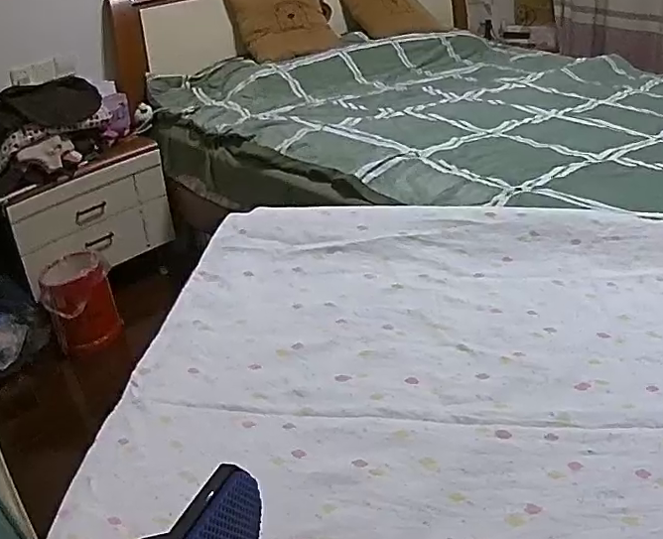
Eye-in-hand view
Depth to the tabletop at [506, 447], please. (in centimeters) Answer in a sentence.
The camera depth at the tabletop at [506, 447] is 35.2 centimetres.
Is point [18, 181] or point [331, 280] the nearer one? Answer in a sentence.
Between point [18, 181] and point [331, 280], the lens is nearest to point [331, 280].
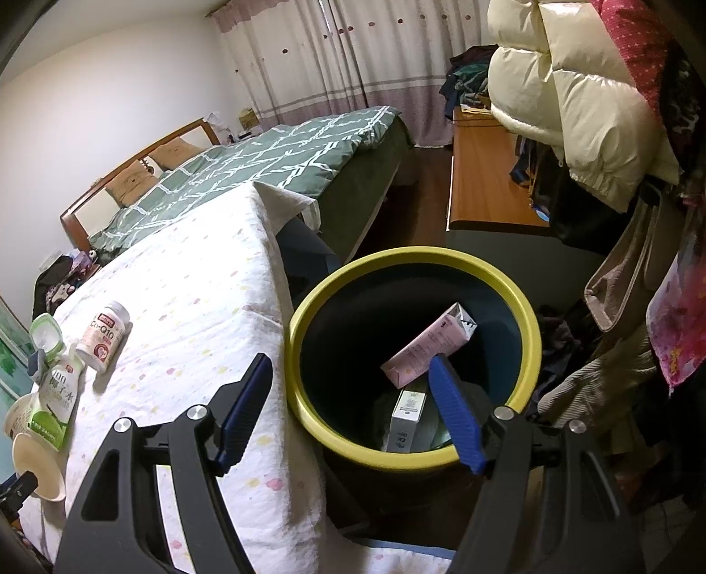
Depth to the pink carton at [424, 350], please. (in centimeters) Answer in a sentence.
The camera depth at the pink carton at [424, 350] is 30.0 centimetres.
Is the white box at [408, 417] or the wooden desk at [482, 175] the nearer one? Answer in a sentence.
Between the white box at [408, 417] and the wooden desk at [482, 175], the lens is nearest to the white box.
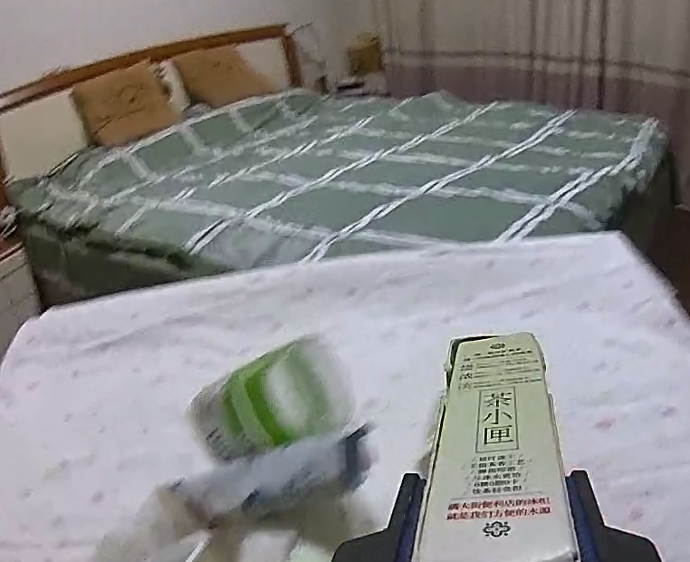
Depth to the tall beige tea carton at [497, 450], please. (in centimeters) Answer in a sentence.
The camera depth at the tall beige tea carton at [497, 450] is 12.0 centimetres.
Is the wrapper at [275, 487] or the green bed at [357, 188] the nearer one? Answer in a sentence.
Between the wrapper at [275, 487] and the green bed at [357, 188], the lens is nearest to the wrapper.
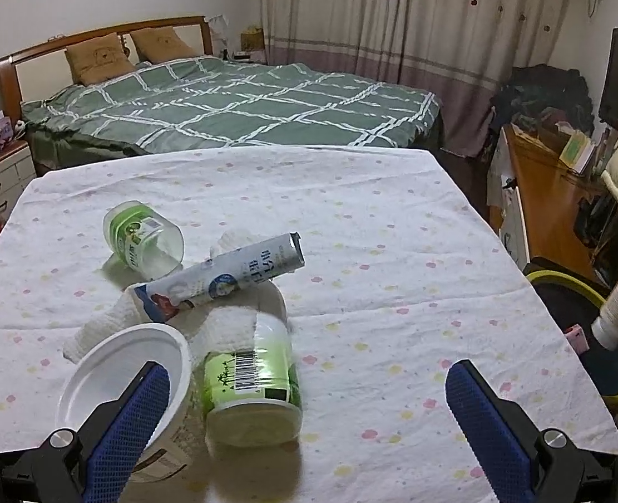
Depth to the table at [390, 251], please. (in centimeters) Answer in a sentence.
The camera depth at the table at [390, 251] is 34.2 centimetres.
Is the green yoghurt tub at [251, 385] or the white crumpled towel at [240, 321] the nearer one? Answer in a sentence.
Between the green yoghurt tub at [251, 385] and the white crumpled towel at [240, 321], the lens is nearest to the green yoghurt tub.
